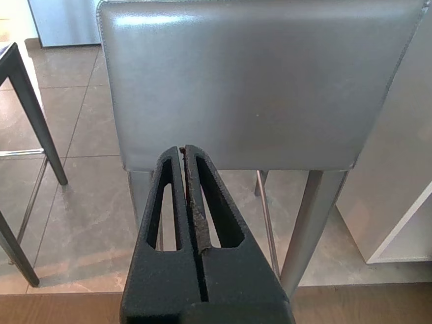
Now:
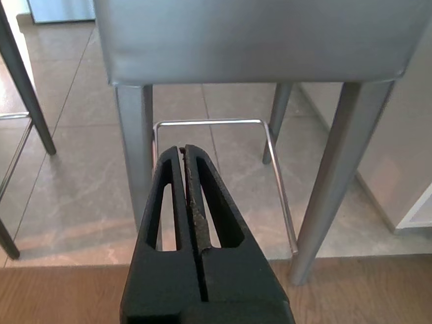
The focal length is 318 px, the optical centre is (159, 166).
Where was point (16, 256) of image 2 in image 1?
[36, 284]
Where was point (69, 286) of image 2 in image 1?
[83, 312]
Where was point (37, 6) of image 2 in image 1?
[45, 32]
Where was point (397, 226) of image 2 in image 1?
[367, 261]
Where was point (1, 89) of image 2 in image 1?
[14, 117]
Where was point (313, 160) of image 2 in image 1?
[300, 192]
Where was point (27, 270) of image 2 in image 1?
[46, 296]
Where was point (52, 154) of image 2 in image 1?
[64, 185]
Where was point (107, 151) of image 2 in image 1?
[114, 182]
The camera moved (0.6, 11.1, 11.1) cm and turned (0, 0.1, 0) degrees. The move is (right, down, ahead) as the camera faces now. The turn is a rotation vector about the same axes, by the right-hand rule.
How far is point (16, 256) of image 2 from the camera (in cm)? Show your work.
Match in image 1: (36, 284)
Lens distortion: small
With the camera's turn undone = (36, 284) rotated by (0, -0.1, 0) degrees = (35, 284)
Disparity in y = 284 − 256 = 28 px
Pixels from centre = 284 − 166 = 118 px
Depth = (focal length × move down − pixels from centre × move ahead) ÷ disparity = (318 × 11.1 − 118 × 11.1) ÷ 28 = (3529.8 − 1309.8) ÷ 28 = 2220 ÷ 28 = 79.3 cm
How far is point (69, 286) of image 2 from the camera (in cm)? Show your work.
Match in image 1: (83, 312)
Lens distortion: small
With the camera's turn undone = (83, 312) rotated by (0, -0.1, 0) degrees = (82, 312)
Disparity in y = 312 − 286 = 26 px
Pixels from centre = 312 − 166 = 146 px
Depth = (focal length × move down − pixels from centre × move ahead) ÷ disparity = (318 × 11.1 − 146 × 11.1) ÷ 26 = (3529.8 − 1620.6) ÷ 26 = 1909.2 ÷ 26 = 73.4 cm
